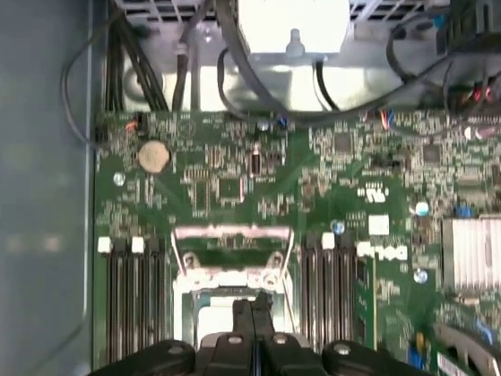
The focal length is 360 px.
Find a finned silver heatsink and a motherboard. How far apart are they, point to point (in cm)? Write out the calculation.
Finned silver heatsink: at (479, 246), depth ≈ 21.8 cm
Motherboard: at (375, 230), depth ≈ 23.0 cm
Gap in the image plane ≈ 6.0 cm
Depth gap = 23.0 - 21.8 = 1.2 cm
Total distance = √(gap in the image plane² + depth gap²) = √(6.0² + 1.2²) = 6.1 cm
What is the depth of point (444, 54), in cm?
18.8
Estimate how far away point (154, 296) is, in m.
0.228
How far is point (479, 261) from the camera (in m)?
0.217
